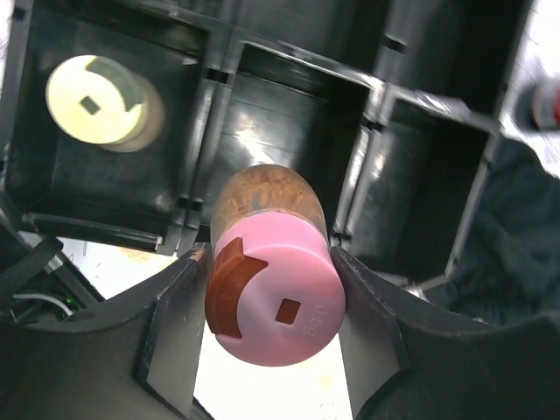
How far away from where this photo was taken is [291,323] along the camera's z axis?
0.390ft

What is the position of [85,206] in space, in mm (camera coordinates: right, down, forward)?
(-157, -6, 285)

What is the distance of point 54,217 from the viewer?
25.0 centimetres

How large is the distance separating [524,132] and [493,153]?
0.513ft

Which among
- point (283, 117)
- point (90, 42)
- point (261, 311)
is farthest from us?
point (283, 117)

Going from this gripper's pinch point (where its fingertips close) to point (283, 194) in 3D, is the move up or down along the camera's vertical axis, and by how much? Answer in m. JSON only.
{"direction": "up", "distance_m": 0.026}

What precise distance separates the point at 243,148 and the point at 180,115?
6.2 centimetres

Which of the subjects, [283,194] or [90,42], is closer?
[283,194]

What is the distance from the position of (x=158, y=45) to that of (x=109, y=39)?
0.038 metres

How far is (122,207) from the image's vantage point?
11.92 inches

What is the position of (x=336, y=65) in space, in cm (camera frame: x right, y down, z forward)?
(4.6, -10.7, 24.7)

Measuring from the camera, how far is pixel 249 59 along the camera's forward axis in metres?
0.258

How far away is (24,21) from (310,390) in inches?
16.16

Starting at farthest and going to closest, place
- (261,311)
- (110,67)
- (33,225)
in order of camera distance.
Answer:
(33,225), (110,67), (261,311)

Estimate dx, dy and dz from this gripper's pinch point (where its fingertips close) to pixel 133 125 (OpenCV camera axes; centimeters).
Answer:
(-7.8, -6.8, 4.5)

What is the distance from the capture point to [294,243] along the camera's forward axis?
11.3 centimetres

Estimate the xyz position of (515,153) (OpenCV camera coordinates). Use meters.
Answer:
(0.263, -0.065, 0.368)

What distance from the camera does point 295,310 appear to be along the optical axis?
0.384ft

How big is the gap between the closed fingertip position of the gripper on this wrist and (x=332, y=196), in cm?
14.8

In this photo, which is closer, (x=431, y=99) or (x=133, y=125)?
(x=133, y=125)

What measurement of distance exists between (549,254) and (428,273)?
0.144 m

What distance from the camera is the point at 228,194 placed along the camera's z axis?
16.4 cm

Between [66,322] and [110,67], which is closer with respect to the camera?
[66,322]

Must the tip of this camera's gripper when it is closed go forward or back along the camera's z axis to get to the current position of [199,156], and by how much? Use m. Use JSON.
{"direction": "forward", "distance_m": 0.085}

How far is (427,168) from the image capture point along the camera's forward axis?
0.353 metres

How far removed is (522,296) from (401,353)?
395 mm

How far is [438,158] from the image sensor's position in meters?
0.342
